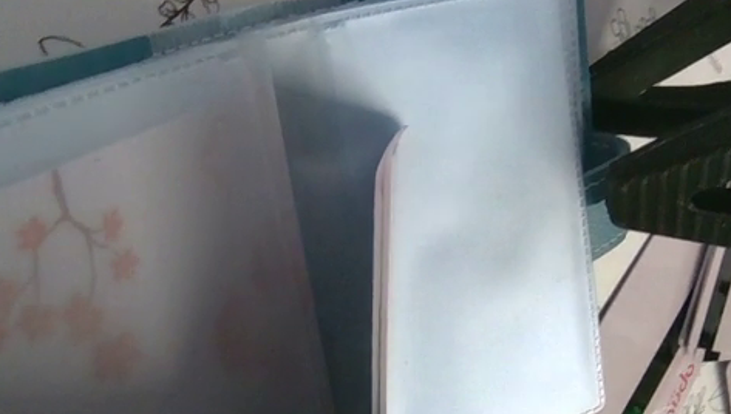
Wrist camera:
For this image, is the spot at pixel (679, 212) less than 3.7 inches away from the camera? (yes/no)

No.

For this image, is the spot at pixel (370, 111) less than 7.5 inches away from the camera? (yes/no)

Yes.

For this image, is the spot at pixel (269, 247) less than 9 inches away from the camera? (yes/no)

Yes.

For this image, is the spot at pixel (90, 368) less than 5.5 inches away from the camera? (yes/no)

Yes.

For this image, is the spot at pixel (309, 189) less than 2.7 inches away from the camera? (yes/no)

No.

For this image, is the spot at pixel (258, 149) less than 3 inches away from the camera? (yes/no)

No.

